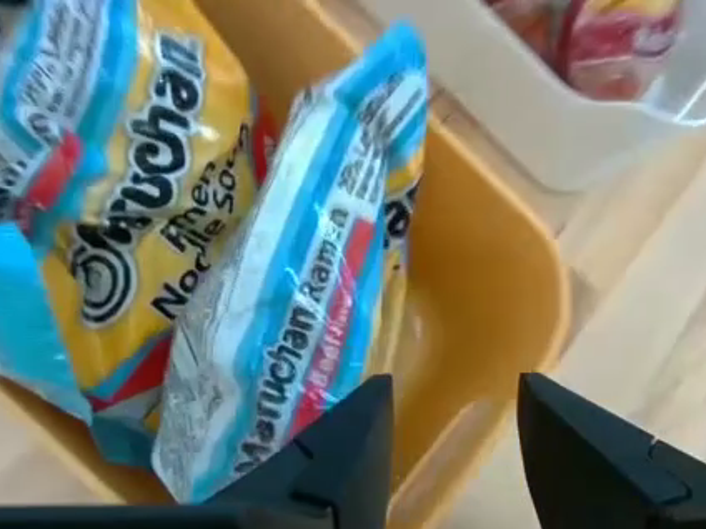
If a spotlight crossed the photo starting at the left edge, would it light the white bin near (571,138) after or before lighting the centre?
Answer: after
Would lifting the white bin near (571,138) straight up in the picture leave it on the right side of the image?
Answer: yes
